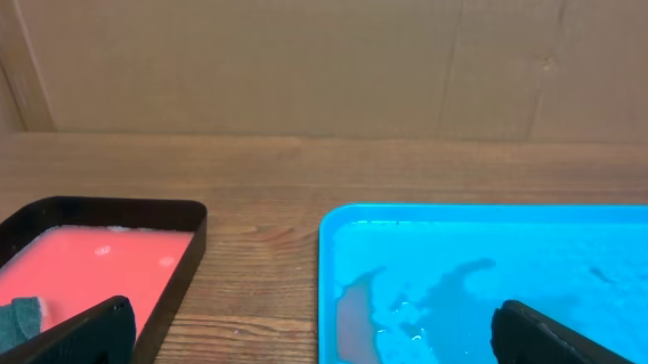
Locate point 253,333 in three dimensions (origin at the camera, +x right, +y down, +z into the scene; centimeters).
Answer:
(-5.5, 11.8, 28.5)

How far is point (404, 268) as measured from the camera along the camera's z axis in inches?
13.59

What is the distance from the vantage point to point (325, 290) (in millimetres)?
313

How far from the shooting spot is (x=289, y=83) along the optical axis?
0.59m

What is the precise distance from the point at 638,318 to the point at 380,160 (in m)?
0.33

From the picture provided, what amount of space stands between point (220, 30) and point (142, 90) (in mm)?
170

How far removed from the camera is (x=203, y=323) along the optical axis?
0.954 feet

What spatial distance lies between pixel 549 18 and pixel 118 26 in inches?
24.95

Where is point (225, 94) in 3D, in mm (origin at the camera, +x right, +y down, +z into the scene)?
(-160, -142, 597)

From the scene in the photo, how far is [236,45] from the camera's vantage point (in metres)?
0.56

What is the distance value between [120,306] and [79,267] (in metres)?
0.30

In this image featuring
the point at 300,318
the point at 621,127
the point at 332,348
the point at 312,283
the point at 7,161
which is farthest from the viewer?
the point at 621,127

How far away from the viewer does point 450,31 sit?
545mm

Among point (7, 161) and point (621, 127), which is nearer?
point (7, 161)

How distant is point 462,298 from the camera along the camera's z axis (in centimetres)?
31.5

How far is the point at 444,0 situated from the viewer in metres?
0.53

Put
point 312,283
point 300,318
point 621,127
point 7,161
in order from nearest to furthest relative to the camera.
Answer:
point 300,318
point 312,283
point 7,161
point 621,127

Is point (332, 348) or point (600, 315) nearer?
point (332, 348)

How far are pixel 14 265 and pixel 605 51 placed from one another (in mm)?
779

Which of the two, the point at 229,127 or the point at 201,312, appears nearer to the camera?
the point at 201,312

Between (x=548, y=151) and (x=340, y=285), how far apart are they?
43.9 cm

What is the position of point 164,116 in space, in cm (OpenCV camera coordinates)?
(-26.9, -11.0, 61.8)

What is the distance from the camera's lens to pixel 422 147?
0.58 m
